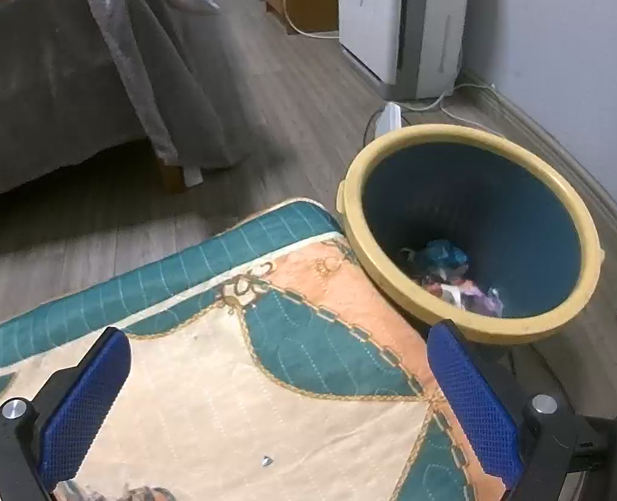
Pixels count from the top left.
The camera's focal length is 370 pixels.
Between the surface at (420, 469) and the surface at (308, 209), the one that comes first in depth is the surface at (420, 469).
Behind the surface at (68, 456), at a greater camera distance, sits the surface at (376, 76), by 900 mm.
Going straight from the surface at (348, 42) to the surface at (335, 488) covers 1177 mm.
The surface at (335, 488) lies at roughly 195 mm from the camera.
The camera's distance to the surface at (293, 242) comes out to 308 mm.
Measured from the camera, the surface at (348, 42) is 1046 mm away.
